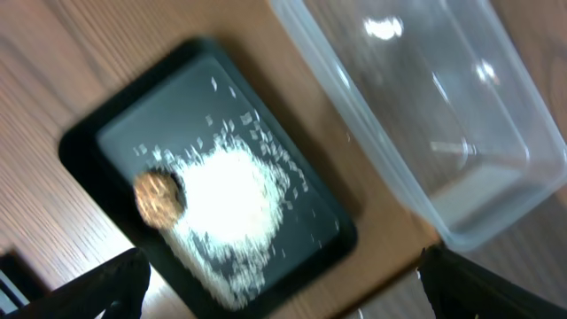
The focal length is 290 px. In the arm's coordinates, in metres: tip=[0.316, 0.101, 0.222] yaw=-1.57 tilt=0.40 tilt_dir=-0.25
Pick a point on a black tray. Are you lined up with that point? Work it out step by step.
Black tray: at (154, 114)
Spot straight below the gripper: (263, 175)
Gap right in the image ≈ -0.118 m
Gap up in the image ≈ 0.065 m
Image right, in the arm's axes = (cos(yaw), sin(yaw)) = (cos(-1.57), sin(-1.57)) = (0.001, -1.000)
Image up, in the arm's axes = (-sin(yaw), cos(yaw)) = (1.000, 0.001)
Move = gap right * image right + gap up * image up = -0.118 * (0.001, -1.000) + 0.065 * (1.000, 0.001) = (0.065, 0.118) m
Goal = tip + move = (0.316, 0.101) + (0.065, 0.118) = (0.381, 0.219) m
Length of the move = sqrt(0.065^2 + 0.118^2) = 0.135 m
Lined up (within 0.02 m)? 0.135 >= 0.02, so no
